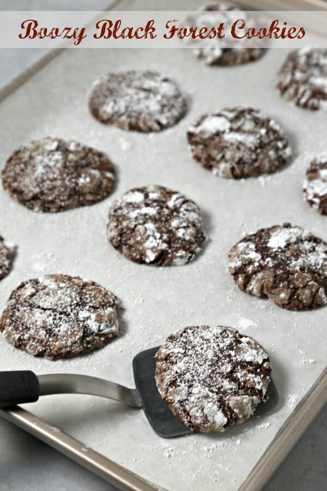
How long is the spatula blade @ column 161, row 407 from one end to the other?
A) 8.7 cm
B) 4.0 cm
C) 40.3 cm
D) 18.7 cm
A
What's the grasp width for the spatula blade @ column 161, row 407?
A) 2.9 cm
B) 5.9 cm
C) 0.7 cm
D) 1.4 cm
B
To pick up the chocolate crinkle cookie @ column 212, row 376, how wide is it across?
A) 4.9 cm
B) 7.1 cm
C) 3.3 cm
B
